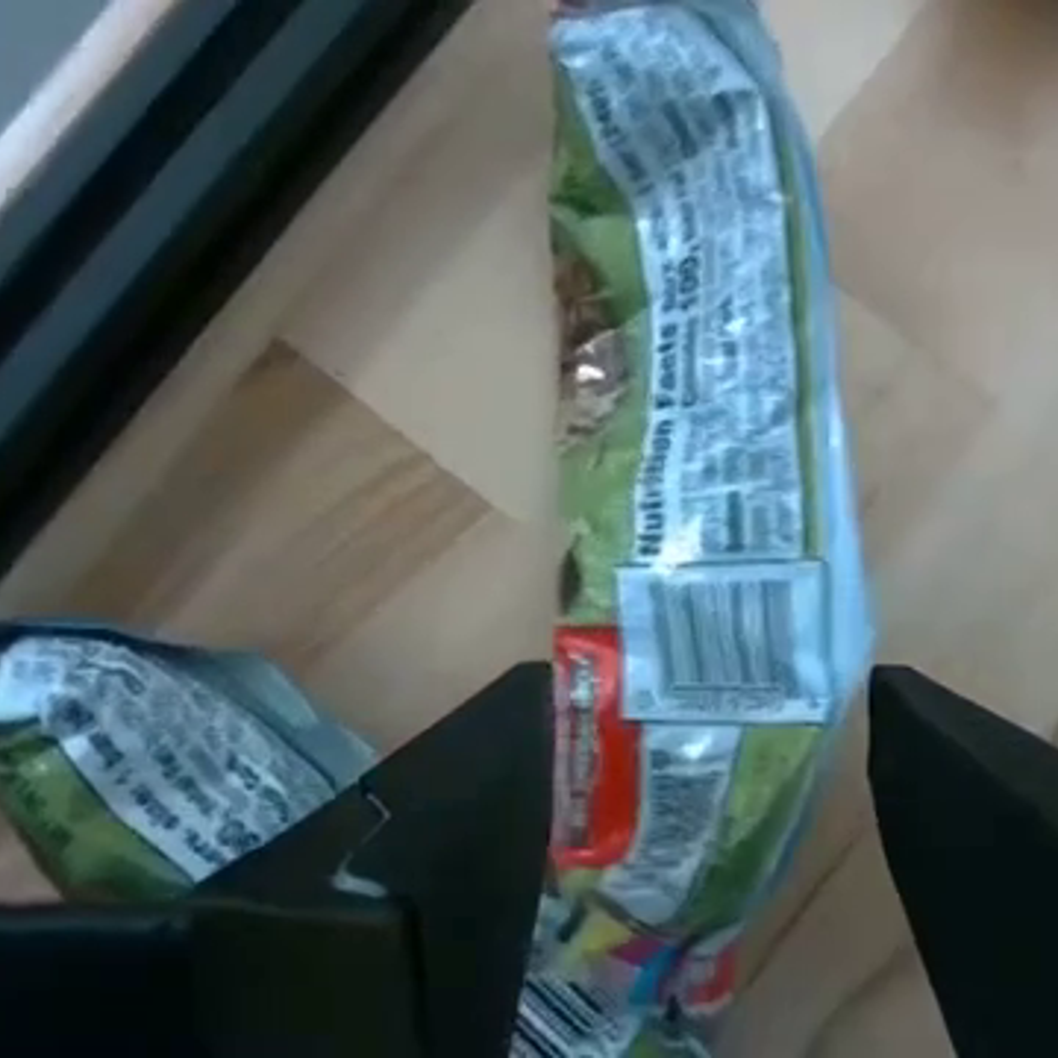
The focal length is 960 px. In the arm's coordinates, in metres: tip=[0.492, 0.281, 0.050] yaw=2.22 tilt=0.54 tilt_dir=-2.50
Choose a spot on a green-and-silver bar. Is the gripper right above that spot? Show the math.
Green-and-silver bar: at (692, 501)
Going straight down, the gripper lands at: (713, 704)
Offset right in the image ~ -0.002 m
Offset up in the image ~ 0.023 m
Image right, in the arm's axes = (cos(yaw), sin(yaw)) = (cos(2.22), sin(2.22)) = (-0.605, 0.797)
Image up, in the arm's axes = (-sin(yaw), cos(yaw)) = (-0.797, -0.605)
Move = offset right * image right + offset up * image up = -0.002 * (-0.605, 0.797) + 0.023 * (-0.797, -0.605) = (-0.017, -0.016) m
Target = tip + move = (0.492, 0.281) + (-0.017, -0.016) = (0.475, 0.265) m
Distance to move = sqrt((-0.017)**2 + (-0.016)**2) = 0.023 m
Lined up (within 0.02 m)? 0.023 >= 0.02, so no
